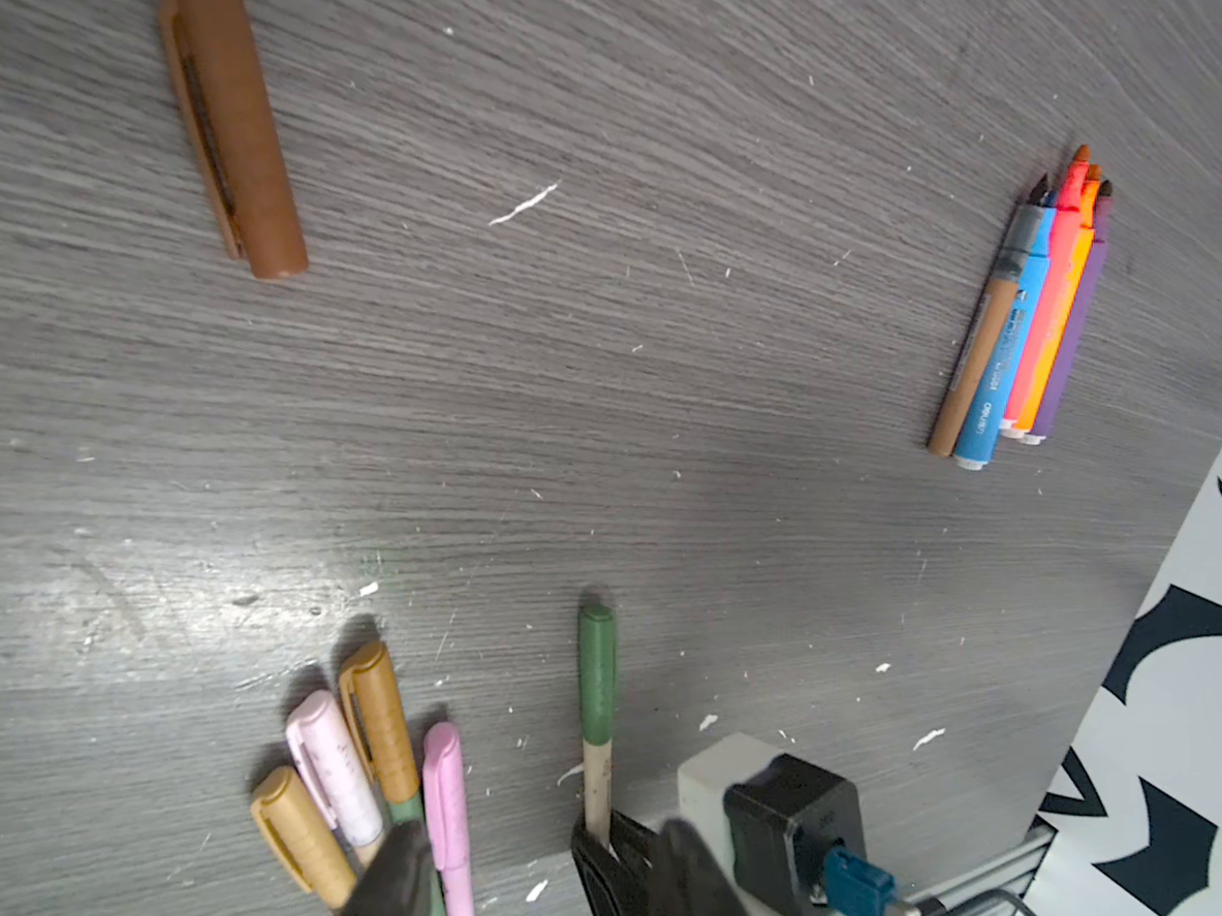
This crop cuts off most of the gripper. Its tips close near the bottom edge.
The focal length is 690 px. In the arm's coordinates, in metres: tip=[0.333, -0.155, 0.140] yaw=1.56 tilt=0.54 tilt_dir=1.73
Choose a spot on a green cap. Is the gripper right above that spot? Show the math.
Green cap: at (597, 621)
Where the gripper would land: (303, 514)
Error right in the picture ≈ 0.099 m
Error up in the picture ≈ -0.061 m
Picture right, in the arm's axes = (cos(yaw), sin(yaw)) = (cos(1.56), sin(1.56)) = (0.011, 1.000)
Picture up, in the arm's axes = (-sin(yaw), cos(yaw)) = (-1.000, 0.011)
Move = error right × picture right + error up × picture up = 0.099 × (0.011, 1.000) + (-0.061) × (-1.000, 0.011) = (0.062, 0.098) m
Target = tip + move = (0.333, -0.155) + (0.062, 0.098) = (0.395, -0.057) m
Distance to move = √(0.062² + 0.098²) = 0.116 m
Lined up (within 0.02 m)? 0.116 ≥ 0.02, so no
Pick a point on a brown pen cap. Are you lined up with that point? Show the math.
Brown pen cap: at (205, 23)
Where the gripper would land: (303, 514)
Error right in the picture ≈ -0.010 m
Error up in the picture ≈ 0.110 m
Picture right, in the arm's axes = (cos(yaw), sin(yaw)) = (cos(1.56), sin(1.56)) = (0.011, 1.000)
Picture up, in the arm's axes = (-sin(yaw), cos(yaw)) = (-1.000, 0.011)
Move = error right × picture right + error up × picture up = -0.010 × (0.011, 1.000) + 0.110 × (-1.000, 0.011) = (-0.110, -0.009) m
Target = tip + move = (0.333, -0.155) + (-0.110, -0.009) = (0.223, -0.164) m
Distance to move = √((-0.110)² + (-0.009)²) = 0.110 m
Lined up (within 0.02 m)? 0.110 ≥ 0.02, so no
